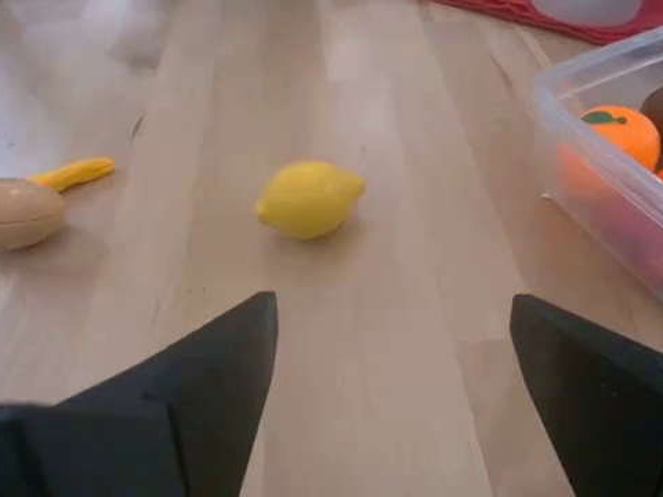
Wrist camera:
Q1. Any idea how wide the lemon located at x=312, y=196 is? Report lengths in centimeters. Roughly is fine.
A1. roughly 5 centimetres

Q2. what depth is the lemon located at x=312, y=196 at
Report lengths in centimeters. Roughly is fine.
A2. Roughly 24 centimetres.

